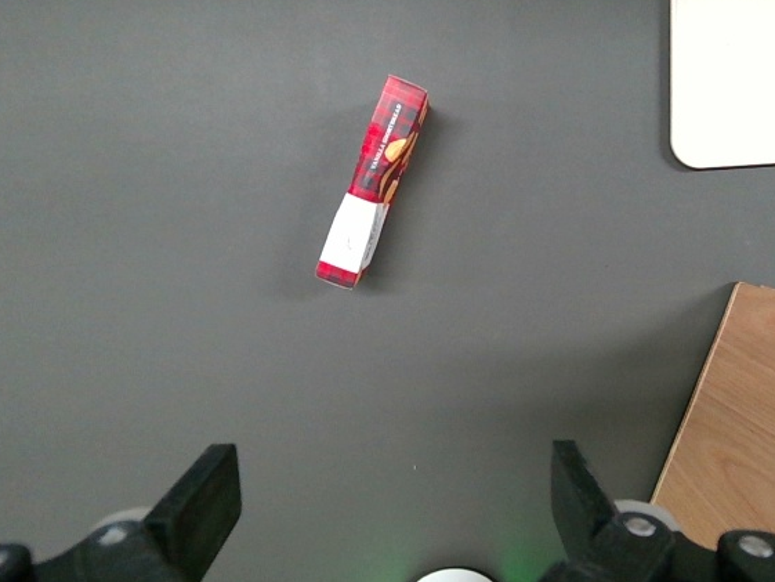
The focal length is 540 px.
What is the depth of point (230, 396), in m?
0.662
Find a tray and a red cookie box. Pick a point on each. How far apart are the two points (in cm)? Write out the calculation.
Tray: pixel (760, 100), depth ≈ 60.9 cm
Red cookie box: pixel (373, 179), depth ≈ 51.9 cm
Offset across the image ≈ 44.6 cm
Depth offset = 60.9 − 51.9 = 9.0 cm
Straight-line distance = √(offset across the image² + depth offset²) = √(44.6² + 9.0²) = 45.5 cm
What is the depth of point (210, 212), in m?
0.629
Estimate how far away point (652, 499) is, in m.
0.671
